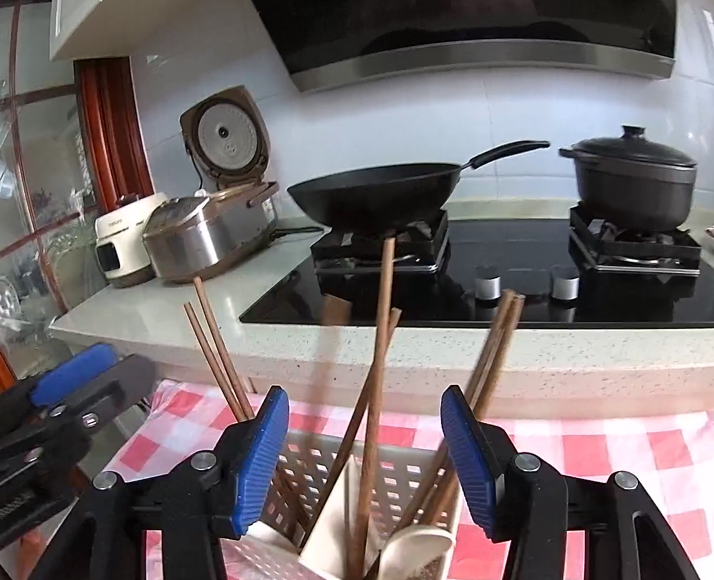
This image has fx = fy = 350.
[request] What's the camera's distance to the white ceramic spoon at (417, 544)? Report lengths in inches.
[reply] 6.0
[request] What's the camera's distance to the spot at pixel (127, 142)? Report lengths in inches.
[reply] 40.3
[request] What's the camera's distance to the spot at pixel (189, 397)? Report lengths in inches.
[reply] 19.9
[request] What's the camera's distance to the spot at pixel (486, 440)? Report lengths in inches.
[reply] 3.4
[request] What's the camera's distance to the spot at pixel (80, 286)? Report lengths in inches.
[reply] 44.5
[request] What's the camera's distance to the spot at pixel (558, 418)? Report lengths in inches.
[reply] 13.1
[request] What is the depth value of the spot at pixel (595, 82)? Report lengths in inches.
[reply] 22.7
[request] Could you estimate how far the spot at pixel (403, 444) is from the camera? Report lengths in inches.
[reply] 14.2
